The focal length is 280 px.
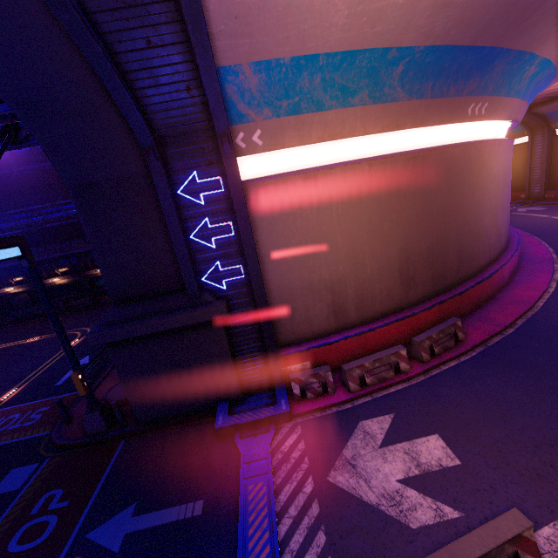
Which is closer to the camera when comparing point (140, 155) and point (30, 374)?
point (140, 155)

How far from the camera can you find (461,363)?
1032cm

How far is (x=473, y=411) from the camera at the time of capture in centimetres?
827

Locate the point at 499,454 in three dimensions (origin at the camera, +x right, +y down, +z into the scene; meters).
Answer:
(5.47, 4.36, 6.93)

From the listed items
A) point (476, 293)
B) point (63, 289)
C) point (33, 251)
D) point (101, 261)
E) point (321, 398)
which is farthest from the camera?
point (63, 289)

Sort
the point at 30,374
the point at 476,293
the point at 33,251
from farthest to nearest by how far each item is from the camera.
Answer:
the point at 33,251, the point at 30,374, the point at 476,293

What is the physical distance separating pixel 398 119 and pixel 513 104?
315 inches

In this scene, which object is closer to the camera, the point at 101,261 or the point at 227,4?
the point at 227,4

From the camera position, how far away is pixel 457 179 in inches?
480

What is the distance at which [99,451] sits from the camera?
9570 mm

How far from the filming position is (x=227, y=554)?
602 centimetres

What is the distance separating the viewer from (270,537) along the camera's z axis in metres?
6.10

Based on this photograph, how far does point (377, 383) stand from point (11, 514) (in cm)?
1163

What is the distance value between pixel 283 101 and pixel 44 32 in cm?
548

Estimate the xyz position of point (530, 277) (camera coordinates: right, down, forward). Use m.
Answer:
(14.12, -0.07, 15.66)

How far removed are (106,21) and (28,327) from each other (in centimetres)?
3044

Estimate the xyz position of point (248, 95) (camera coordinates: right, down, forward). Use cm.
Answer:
(-84, -514, 781)

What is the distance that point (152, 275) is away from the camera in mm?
9227

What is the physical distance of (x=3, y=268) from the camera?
30266 millimetres

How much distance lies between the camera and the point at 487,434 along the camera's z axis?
748 cm

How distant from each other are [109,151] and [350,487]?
36.0 feet

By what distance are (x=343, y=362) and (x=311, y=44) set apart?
402 inches

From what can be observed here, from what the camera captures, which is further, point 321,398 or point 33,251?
point 33,251
